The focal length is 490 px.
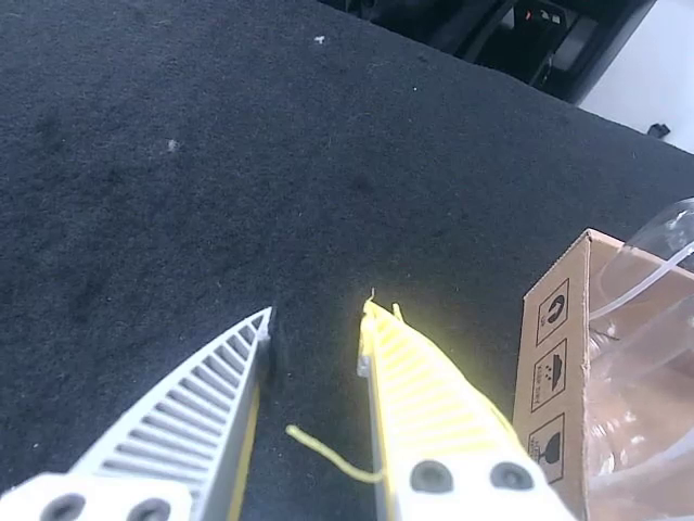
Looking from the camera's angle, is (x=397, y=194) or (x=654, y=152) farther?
(x=654, y=152)

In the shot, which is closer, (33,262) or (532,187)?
(33,262)

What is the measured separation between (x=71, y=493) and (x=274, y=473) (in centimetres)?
10.9

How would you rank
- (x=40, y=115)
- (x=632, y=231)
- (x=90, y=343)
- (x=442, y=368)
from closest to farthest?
(x=442, y=368) → (x=90, y=343) → (x=40, y=115) → (x=632, y=231)

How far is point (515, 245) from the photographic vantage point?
0.272m

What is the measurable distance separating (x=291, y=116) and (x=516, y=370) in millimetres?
190

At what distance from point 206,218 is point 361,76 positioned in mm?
174

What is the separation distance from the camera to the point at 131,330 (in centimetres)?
19.2

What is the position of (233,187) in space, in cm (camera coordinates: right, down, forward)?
(-5.2, -3.4, 25.3)

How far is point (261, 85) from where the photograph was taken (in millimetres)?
313

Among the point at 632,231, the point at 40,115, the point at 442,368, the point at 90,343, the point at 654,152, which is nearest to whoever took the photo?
the point at 442,368

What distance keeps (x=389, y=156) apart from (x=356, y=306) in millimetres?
113

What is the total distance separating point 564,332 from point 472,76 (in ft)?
0.828

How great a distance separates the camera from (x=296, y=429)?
0.598 ft

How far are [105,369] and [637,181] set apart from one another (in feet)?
1.122

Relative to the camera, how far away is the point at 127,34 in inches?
12.37

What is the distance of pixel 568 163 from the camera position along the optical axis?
33.4 centimetres

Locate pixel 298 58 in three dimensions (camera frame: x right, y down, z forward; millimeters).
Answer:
(-25, -135, 342)

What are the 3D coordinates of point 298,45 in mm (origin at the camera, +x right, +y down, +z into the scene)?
(-25, -149, 353)

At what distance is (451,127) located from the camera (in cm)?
33.1

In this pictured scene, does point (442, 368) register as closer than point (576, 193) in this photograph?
Yes

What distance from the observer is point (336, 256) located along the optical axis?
23.9 centimetres

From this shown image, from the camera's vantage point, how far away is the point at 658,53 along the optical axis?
1.240 m
